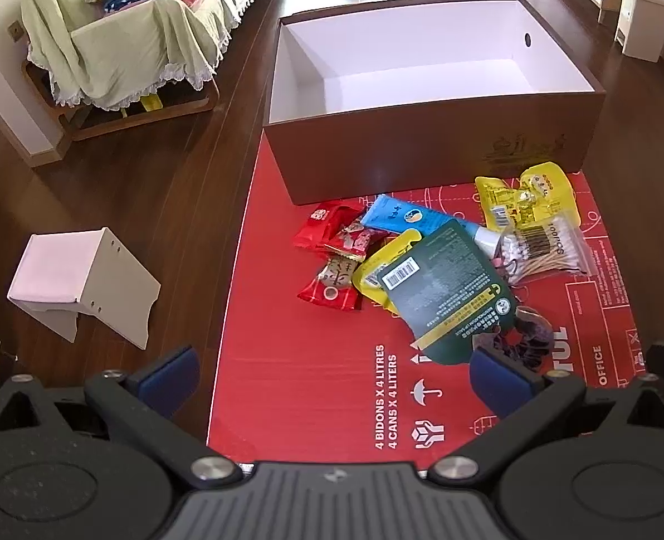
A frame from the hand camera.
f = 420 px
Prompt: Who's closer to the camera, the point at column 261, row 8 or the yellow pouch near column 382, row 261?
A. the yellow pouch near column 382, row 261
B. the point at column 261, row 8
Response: A. the yellow pouch near column 382, row 261

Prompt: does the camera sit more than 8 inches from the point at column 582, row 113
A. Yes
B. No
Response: A. Yes

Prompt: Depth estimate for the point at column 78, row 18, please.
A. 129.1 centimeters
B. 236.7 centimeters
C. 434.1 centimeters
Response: A. 129.1 centimeters

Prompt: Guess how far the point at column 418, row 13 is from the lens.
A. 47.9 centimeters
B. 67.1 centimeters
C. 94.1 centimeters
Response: A. 47.9 centimeters

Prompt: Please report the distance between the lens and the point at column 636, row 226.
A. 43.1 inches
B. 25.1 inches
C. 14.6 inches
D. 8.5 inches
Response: A. 43.1 inches

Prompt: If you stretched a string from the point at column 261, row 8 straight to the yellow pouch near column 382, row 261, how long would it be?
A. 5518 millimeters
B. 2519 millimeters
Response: B. 2519 millimeters

